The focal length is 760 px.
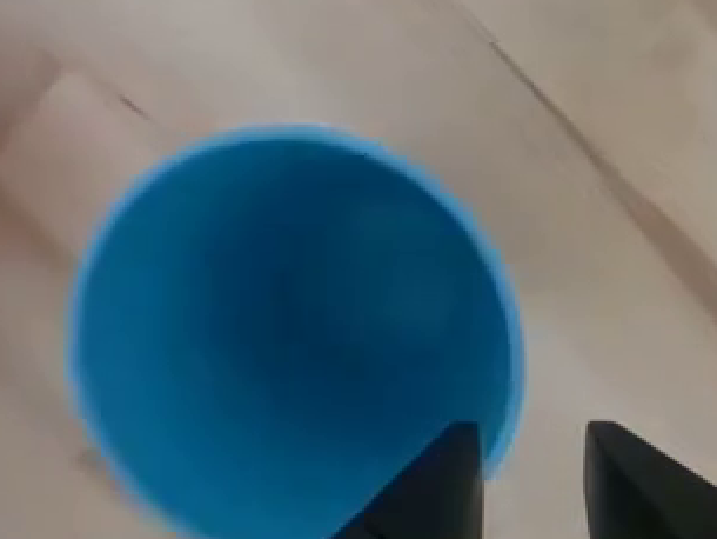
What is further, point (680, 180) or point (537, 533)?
point (537, 533)

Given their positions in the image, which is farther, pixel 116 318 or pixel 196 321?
pixel 196 321

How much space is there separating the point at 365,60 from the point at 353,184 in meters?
0.036

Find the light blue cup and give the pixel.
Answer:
(290,340)

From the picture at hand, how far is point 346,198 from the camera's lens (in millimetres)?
224

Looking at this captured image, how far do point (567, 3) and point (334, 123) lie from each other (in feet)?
0.242

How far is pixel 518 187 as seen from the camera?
0.222m

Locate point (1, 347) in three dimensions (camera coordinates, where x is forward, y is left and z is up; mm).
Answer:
(255, 109, -25)

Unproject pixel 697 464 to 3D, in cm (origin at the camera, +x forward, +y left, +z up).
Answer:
(22.4, -10.5, -6.1)

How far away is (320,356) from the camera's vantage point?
0.224 meters

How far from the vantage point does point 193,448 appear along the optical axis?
0.155 metres

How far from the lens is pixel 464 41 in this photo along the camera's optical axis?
0.719 feet

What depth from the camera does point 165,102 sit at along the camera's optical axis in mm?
236

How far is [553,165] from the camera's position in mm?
219

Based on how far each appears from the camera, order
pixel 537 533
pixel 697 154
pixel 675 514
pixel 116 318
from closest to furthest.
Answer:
pixel 675 514
pixel 116 318
pixel 697 154
pixel 537 533

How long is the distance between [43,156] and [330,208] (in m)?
0.088

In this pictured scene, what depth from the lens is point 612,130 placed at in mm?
215

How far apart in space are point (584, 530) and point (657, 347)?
0.063 metres
